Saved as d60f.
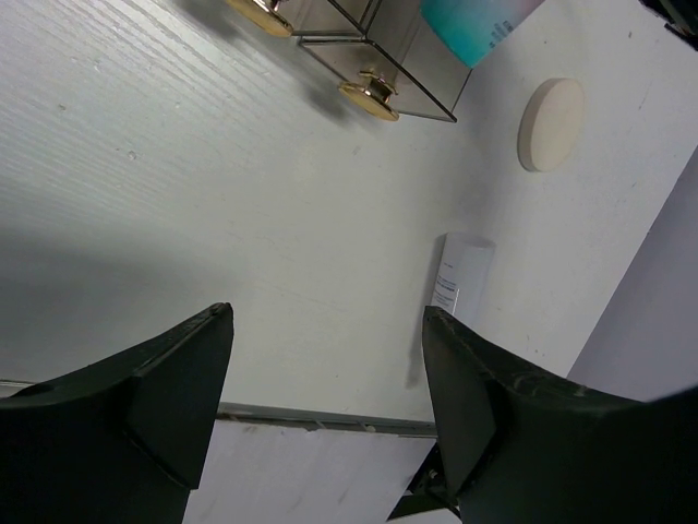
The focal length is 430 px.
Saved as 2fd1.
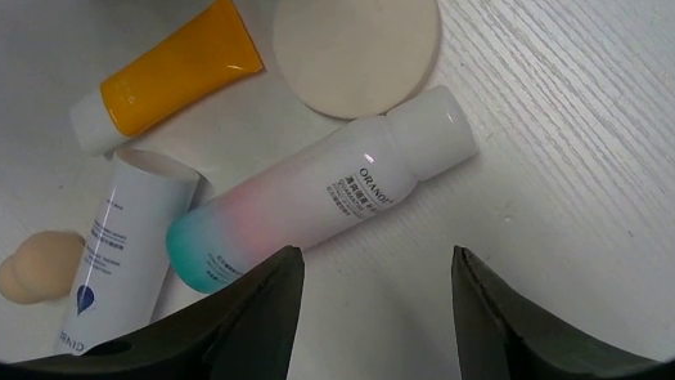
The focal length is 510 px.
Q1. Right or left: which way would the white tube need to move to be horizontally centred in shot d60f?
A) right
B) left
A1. B)

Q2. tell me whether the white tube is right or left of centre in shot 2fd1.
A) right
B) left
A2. B)

